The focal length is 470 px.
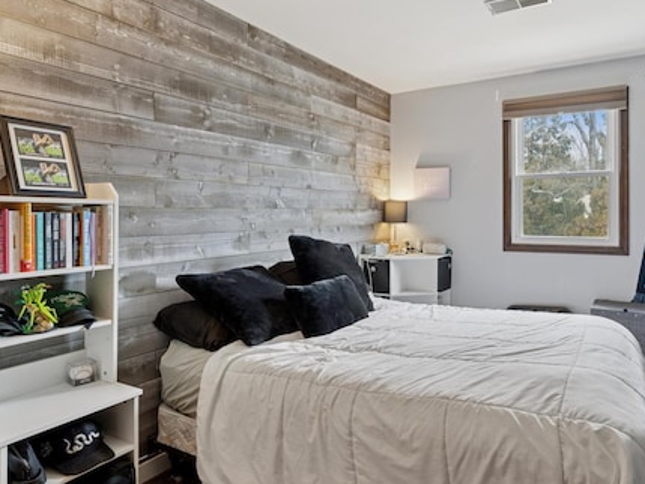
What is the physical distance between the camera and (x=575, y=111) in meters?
3.57

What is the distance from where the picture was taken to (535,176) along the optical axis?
386 cm

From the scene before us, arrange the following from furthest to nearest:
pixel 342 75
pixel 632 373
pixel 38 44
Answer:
pixel 342 75 > pixel 38 44 > pixel 632 373

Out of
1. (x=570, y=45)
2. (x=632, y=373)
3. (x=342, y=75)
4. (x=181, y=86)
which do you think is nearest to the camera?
(x=632, y=373)

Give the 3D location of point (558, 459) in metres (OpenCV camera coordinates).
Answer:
(0.71, 0.65, 1.33)

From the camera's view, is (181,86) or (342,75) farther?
(342,75)

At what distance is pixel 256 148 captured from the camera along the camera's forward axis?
3.10 meters

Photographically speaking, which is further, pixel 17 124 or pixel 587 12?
pixel 587 12

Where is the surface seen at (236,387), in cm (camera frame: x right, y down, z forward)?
(-35, 61, 205)

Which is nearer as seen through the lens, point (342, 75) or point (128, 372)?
point (128, 372)

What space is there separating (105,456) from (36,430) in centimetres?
30

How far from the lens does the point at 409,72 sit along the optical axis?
3.92 metres

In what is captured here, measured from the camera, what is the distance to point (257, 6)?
9.17 ft

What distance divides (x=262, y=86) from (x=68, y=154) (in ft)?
4.82

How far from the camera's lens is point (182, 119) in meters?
2.65

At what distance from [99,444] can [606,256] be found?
3543mm

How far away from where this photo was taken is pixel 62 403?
1.90 m

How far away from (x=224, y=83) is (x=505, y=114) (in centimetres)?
241

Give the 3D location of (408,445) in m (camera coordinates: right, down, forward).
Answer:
(0.30, 0.69, 1.59)

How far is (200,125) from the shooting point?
2.75 meters

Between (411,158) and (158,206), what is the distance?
2.66m

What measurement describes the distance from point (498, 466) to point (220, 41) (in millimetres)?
2617

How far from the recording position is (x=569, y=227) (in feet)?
12.2
